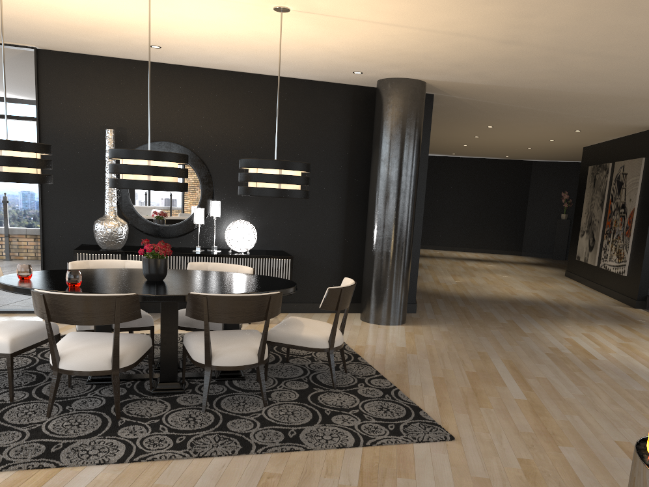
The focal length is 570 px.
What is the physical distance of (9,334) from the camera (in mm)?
3723

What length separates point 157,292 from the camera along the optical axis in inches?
147

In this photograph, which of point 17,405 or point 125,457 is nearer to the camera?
point 125,457

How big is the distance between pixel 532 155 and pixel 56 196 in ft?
39.9

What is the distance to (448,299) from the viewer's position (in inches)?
339

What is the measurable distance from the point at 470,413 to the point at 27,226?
16.1ft

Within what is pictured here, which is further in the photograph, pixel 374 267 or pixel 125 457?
pixel 374 267

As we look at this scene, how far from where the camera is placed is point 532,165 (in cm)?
1674

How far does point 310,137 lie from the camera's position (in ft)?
22.5

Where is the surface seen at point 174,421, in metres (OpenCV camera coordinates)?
(-0.93, 1.11, 3.49)

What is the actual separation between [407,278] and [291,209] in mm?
1599

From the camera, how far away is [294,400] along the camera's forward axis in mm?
3977

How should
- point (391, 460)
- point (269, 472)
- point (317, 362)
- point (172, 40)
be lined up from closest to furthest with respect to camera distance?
point (269, 472) → point (391, 460) → point (317, 362) → point (172, 40)

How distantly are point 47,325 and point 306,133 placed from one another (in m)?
4.13

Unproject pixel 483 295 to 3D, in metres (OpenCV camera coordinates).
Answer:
(2.55, 0.84, 9.19)

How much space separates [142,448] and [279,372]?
163cm

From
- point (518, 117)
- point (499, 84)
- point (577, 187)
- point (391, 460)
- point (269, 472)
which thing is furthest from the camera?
point (577, 187)

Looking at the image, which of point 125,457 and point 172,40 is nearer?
point 125,457

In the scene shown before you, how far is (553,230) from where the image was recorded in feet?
54.4

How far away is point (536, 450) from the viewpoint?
3.40m

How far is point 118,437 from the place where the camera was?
3210 mm

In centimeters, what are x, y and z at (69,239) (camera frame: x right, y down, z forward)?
(-277, -4, 627)

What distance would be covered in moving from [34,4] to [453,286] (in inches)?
297
